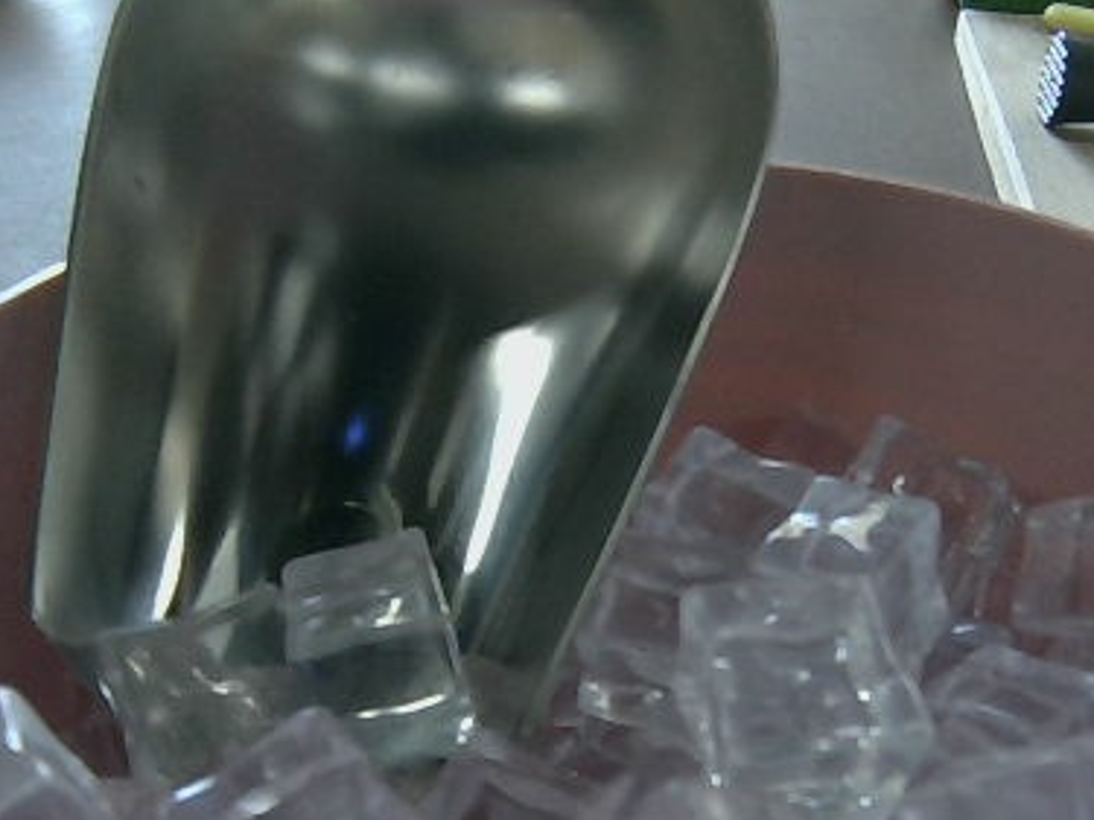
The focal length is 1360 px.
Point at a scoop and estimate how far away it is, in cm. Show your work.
Location: (427, 138)
Endpoints: (71, 234), (709, 308)
Apparent size = sqrt((709 - 71)^2 + (308 - 234)^2) = 642 px
Real size ≈ 9.5 cm
Depth = focal length * real size / apparent size = 1360 * 9.5 / 642 = 20.1 cm
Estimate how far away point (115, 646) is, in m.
0.188
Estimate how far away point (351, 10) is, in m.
0.206
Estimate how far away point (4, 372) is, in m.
0.193
